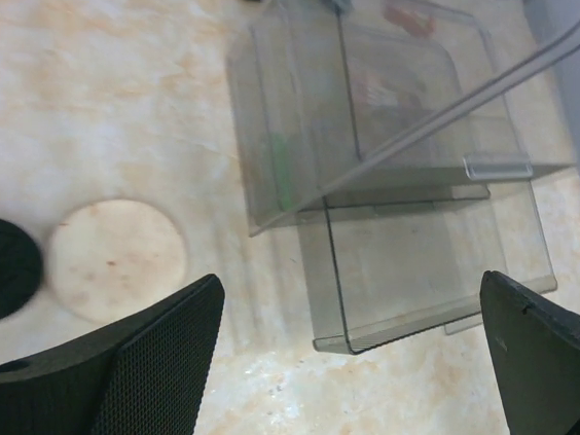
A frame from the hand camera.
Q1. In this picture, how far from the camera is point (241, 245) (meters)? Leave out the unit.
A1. 0.374

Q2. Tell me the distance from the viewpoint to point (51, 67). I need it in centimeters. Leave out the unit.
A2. 34.7

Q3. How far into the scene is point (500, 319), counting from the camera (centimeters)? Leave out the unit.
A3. 12.1

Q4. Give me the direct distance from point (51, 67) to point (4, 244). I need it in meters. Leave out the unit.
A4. 0.140

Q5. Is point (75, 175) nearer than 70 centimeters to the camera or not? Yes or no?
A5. yes

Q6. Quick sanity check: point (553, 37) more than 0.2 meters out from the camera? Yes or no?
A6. no

